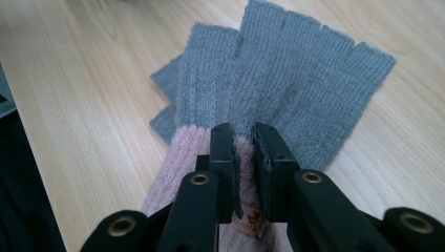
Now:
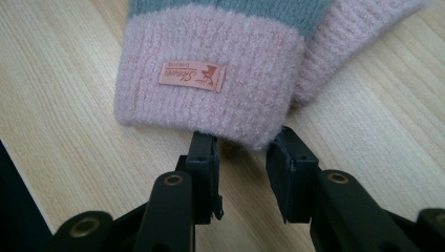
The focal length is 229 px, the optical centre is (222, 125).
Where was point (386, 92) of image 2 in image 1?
hidden
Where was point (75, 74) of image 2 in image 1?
[107, 183]
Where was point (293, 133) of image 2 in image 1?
on the gripper
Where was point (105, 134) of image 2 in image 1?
hidden
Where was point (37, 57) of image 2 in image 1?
[86, 170]
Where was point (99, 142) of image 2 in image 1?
hidden
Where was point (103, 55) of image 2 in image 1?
[125, 172]
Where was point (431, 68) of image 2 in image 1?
hidden
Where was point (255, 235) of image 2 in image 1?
out of view
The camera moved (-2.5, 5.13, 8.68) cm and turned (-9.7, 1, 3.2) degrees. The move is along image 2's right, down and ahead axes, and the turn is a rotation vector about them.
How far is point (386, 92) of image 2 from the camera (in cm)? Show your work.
Same point in image 1: hidden, so can't triangulate
Depth by eye ≈ 10.9 cm
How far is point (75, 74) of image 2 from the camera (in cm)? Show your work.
Same point in image 1: (107, 183)
Lens distortion: small
Without the rotation = (107, 183) rotated by (9.7, -1, -3.2) degrees = (108, 150)
Shift in y = 150 - 74 = 76 px
Pixels from centre = 150 - 125 = 25 px
Depth = (focal length × move down - pixels from centre × move ahead) / shift = (229 × 5.13 - 25 × 8.68) / 76 = (1174.77 - 217) / 76 = 957.77 / 76 = 12.6 cm
